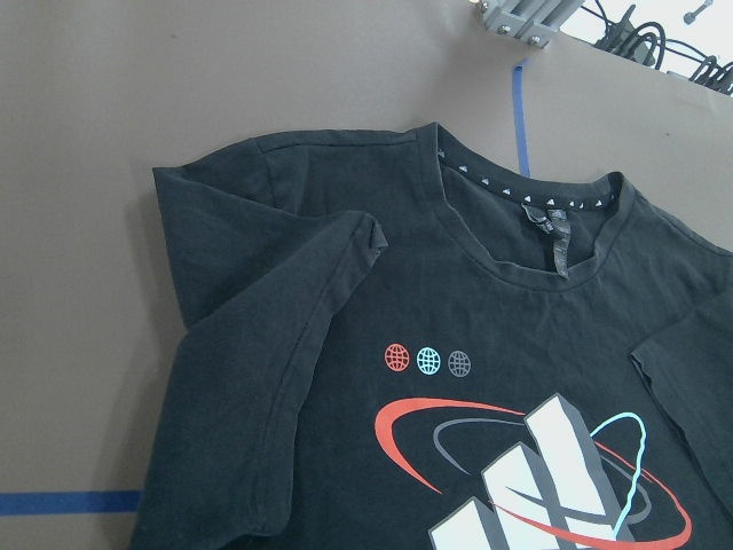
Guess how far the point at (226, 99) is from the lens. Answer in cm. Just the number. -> 35.5
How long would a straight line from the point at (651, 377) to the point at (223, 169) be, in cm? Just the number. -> 35.6
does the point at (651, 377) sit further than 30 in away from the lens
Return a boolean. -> False
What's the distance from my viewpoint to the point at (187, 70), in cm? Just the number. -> 34.9
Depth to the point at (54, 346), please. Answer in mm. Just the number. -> 274
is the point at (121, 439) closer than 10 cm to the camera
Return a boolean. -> False
